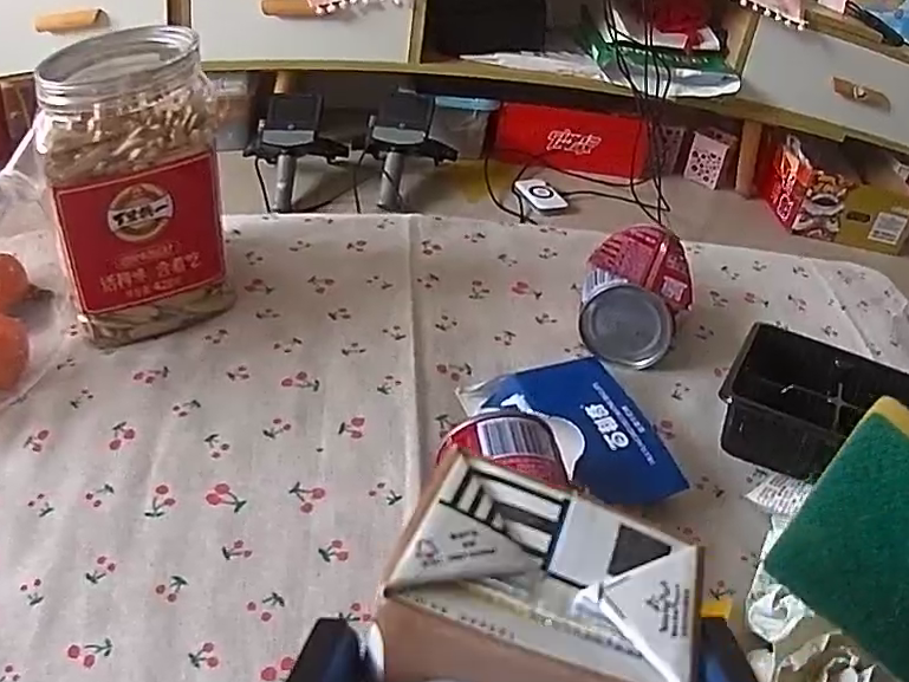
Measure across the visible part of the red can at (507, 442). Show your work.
True size ≈ 4.4 cm
Edge pixels: (451, 430), (559, 453)
Apparent size = √((559 - 451)² + (453 - 430)²) = 110 px
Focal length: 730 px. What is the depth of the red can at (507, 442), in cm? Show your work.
Distance from the camera = focal length × true size / apparent size = 730 × 4.4 / 110 = 29.2 cm
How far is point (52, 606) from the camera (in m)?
0.244
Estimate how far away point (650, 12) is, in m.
1.098
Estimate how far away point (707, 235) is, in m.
1.187
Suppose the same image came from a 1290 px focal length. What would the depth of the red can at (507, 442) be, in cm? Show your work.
Distance from the camera = focal length × true size / apparent size = 1290 × 4.4 / 110 = 51.6 cm
